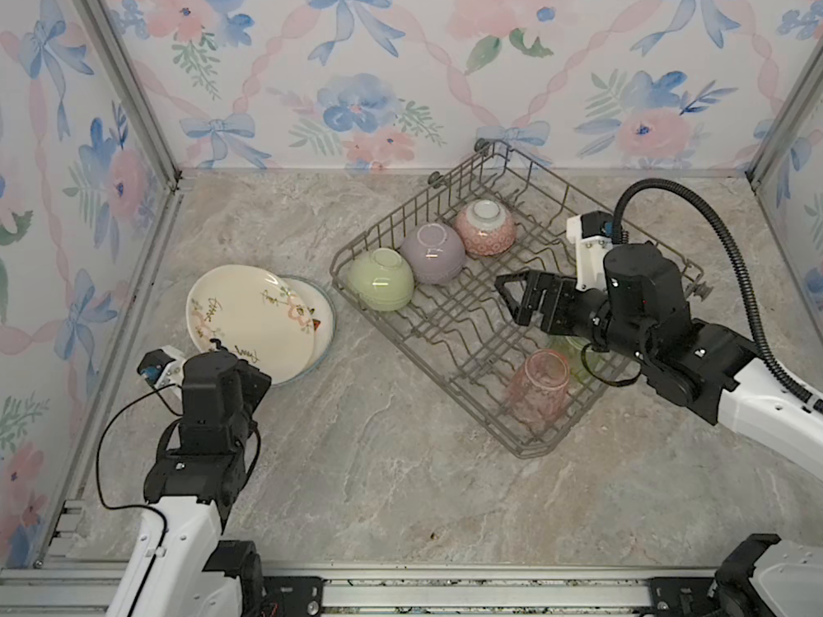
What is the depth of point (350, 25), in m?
1.024
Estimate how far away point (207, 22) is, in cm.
101.2
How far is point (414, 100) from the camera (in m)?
1.147
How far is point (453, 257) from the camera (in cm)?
105.6
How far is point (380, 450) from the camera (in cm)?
88.5
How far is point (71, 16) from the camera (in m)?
0.942
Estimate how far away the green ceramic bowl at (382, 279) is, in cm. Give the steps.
Opposite edges: (349, 279), (414, 279)
Physical size ≈ 10.5 cm
Apparent size = 414 - 349 = 65 px
Focal length ≈ 620 px
Distance from the camera = focal length * physical size / apparent size = 620 * 10.5 / 65 = 100.2 cm
